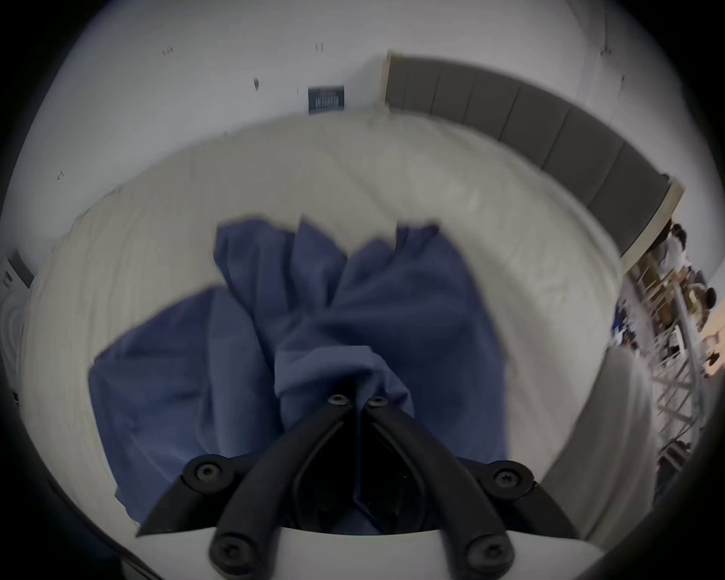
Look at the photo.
1. closer to camera: the spot at pixel (436, 186) or the spot at pixel (338, 400)?
1) the spot at pixel (338, 400)
2) the spot at pixel (436, 186)
1
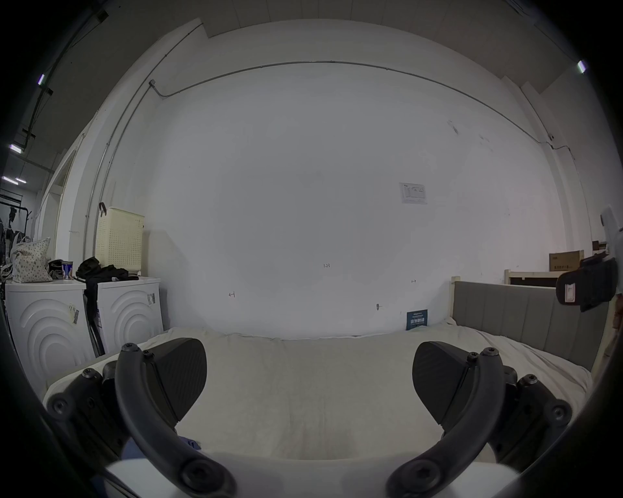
2. closer to camera: the spot at pixel (380, 242) or the spot at pixel (274, 363)?
1) the spot at pixel (274, 363)
2) the spot at pixel (380, 242)
1
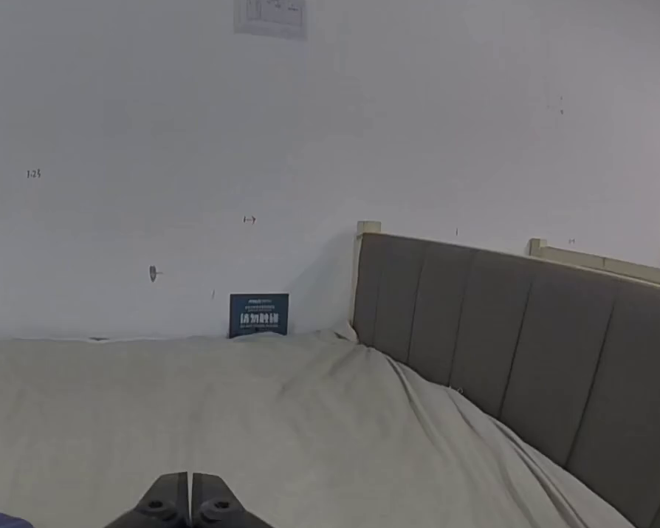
3. closer to camera: the spot at pixel (63, 432) or the spot at pixel (523, 382)?
1) the spot at pixel (63, 432)
2) the spot at pixel (523, 382)
1
